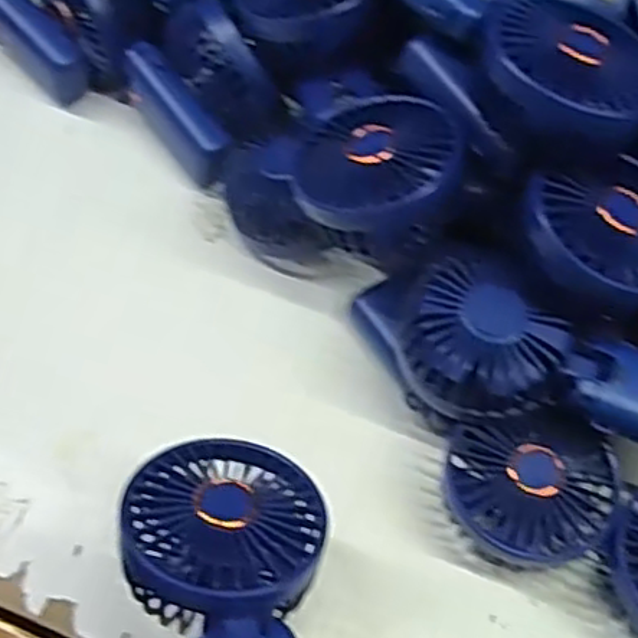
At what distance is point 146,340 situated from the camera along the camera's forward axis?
0.498 m

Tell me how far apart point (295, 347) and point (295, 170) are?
0.106m

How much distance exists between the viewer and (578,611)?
43.8 cm

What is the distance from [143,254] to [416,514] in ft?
0.773

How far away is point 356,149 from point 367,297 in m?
0.095

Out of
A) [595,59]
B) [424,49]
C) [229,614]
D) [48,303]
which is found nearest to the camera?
[229,614]

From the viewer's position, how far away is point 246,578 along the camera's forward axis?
0.329 metres

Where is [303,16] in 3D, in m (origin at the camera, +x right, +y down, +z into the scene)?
(-0.009, -0.166, 0.468)

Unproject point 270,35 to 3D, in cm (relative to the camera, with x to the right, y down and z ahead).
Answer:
(-2.8, -16.0, 48.0)

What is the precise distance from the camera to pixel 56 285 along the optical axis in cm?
51.5

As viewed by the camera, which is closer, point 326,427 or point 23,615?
point 23,615

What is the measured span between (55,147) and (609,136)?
36.8cm

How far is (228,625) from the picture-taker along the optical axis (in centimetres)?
32.4

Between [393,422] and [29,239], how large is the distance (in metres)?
0.259

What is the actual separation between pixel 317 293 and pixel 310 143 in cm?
9.8

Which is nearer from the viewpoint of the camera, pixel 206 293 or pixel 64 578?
pixel 64 578

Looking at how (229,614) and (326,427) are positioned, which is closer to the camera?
(229,614)

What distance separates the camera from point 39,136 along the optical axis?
584 millimetres

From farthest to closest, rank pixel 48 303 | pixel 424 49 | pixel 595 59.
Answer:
pixel 48 303 > pixel 424 49 > pixel 595 59

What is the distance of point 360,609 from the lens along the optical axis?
430 mm

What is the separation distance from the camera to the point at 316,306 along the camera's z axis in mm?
512

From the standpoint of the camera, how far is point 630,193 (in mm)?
412

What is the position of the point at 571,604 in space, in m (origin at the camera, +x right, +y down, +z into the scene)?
(0.131, 0.148, 0.439)
